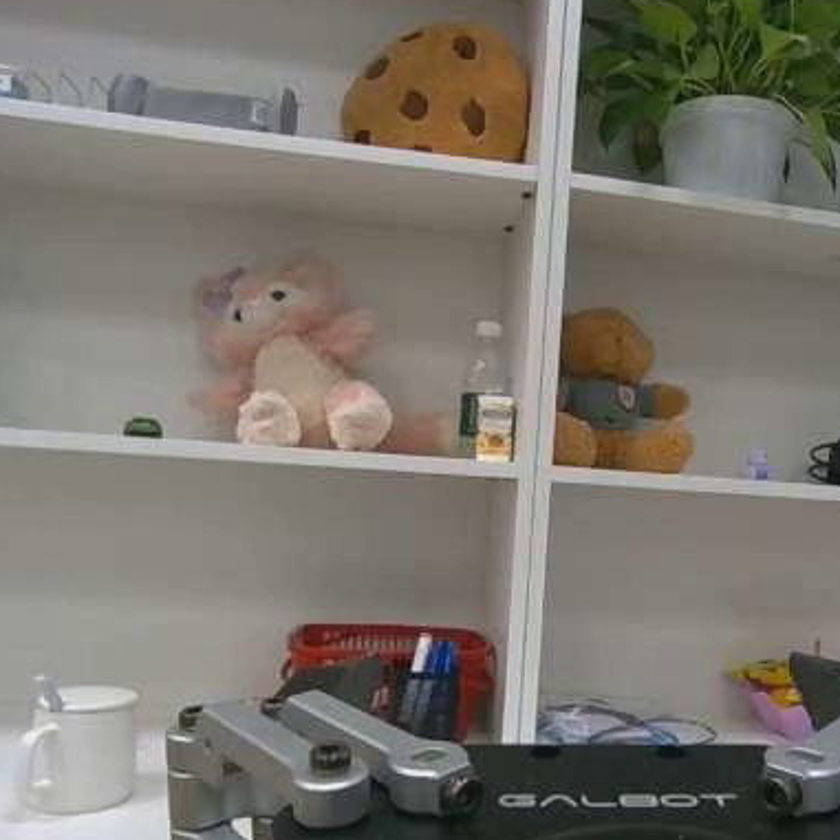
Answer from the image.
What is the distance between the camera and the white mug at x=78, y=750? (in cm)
About 76.6 cm.
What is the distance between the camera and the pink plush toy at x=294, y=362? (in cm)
About 106.5 cm.
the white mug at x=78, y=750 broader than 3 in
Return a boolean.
true
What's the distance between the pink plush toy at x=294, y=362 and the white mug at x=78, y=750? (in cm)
My estimate is 49.7 cm.
